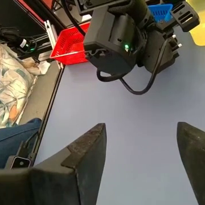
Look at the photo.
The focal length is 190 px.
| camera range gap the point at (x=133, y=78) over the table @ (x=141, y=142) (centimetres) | 8.6 |
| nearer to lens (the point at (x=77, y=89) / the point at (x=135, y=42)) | point at (x=135, y=42) |
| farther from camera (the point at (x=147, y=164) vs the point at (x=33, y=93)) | point at (x=33, y=93) |
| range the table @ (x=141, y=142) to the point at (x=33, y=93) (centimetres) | 199.0 |
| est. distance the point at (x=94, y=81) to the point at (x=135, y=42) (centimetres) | 26.4 |
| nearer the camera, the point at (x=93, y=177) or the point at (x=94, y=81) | point at (x=93, y=177) |
